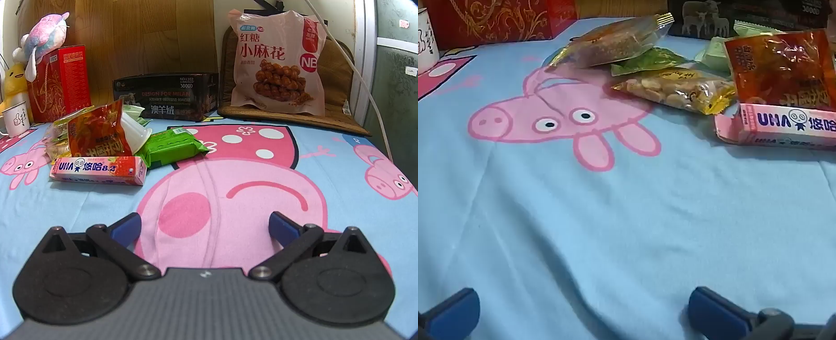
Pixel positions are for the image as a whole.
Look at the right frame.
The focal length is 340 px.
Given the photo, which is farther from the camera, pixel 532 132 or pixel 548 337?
pixel 532 132

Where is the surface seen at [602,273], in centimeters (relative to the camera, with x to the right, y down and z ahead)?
(-1.1, 4.7, 14.9)

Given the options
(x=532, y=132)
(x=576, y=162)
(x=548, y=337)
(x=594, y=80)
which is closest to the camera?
(x=548, y=337)

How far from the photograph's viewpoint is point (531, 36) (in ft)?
1.341

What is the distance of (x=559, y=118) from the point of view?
24.8 centimetres

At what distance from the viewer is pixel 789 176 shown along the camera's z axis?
19.5cm

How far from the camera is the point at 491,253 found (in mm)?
159

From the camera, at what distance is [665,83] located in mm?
249

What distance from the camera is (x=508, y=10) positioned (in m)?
0.386

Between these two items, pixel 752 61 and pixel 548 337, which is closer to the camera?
pixel 548 337

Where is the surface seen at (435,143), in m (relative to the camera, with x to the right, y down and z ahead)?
(-0.151, -0.026, 0.236)

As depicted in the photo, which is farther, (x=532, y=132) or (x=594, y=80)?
(x=594, y=80)

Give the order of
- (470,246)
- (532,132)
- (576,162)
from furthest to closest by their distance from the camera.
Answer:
(532,132) → (576,162) → (470,246)

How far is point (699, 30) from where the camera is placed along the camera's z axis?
374mm

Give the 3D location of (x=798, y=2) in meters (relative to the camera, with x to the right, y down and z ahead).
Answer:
(0.202, -0.198, 0.317)

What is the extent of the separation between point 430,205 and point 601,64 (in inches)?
8.18

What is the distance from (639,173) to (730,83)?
116 mm

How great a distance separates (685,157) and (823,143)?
0.339 ft

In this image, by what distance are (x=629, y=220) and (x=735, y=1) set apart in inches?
12.15

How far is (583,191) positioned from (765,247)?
10.5 cm

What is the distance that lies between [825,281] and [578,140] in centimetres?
17.4

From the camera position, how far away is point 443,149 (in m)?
0.227

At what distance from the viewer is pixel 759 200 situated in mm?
180
